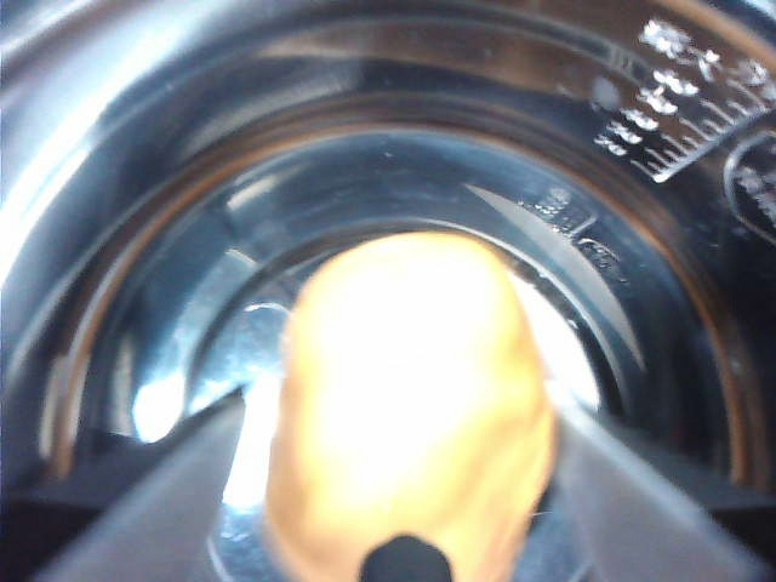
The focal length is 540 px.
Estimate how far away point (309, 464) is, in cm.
9.7
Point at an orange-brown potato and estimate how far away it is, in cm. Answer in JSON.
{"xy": [412, 400], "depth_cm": 9.8}
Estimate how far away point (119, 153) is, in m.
0.114
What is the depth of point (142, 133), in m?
0.113
